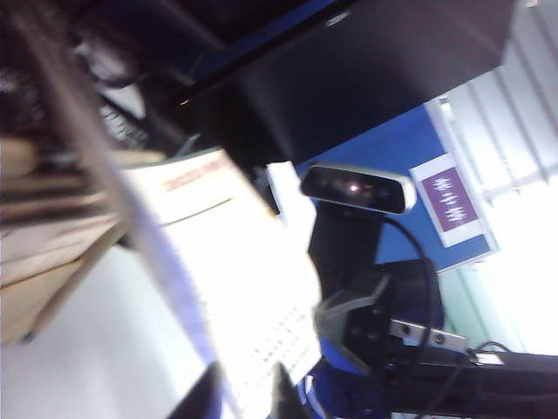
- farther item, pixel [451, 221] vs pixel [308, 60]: pixel [451, 221]
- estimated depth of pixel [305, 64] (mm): 580
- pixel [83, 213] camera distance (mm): 187
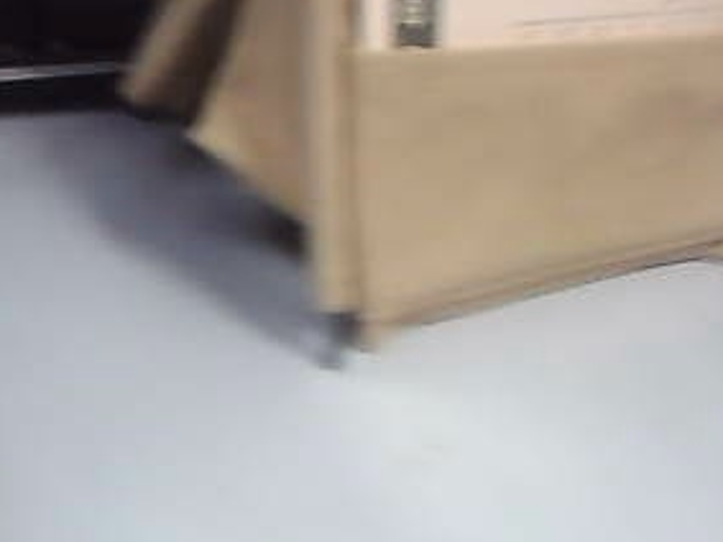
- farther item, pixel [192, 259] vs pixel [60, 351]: pixel [192, 259]
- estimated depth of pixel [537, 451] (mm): 315
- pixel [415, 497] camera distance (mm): 290
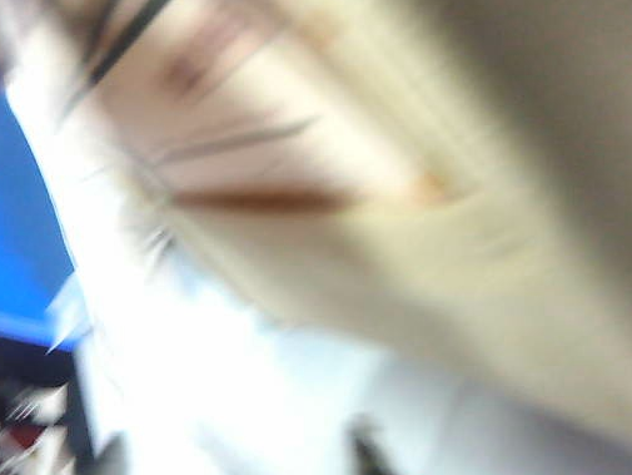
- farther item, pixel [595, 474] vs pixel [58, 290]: pixel [58, 290]
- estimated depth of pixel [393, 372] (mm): 194
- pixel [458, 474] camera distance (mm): 162
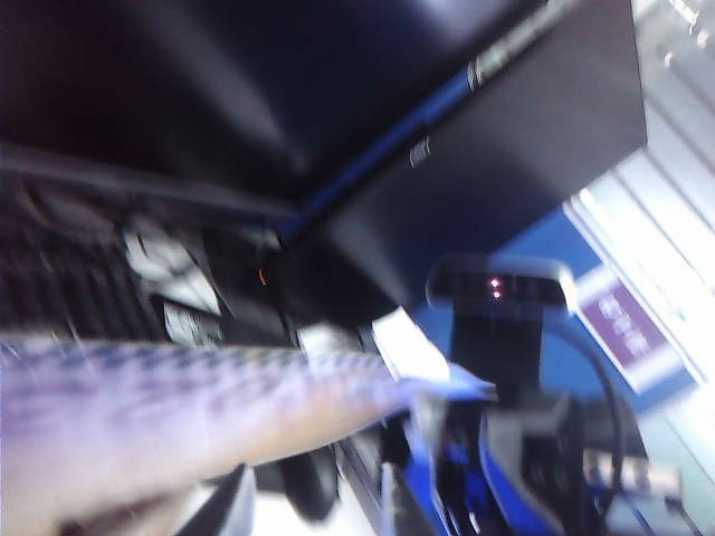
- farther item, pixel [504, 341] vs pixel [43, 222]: pixel [43, 222]
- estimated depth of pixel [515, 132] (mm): 616
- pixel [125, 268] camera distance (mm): 413
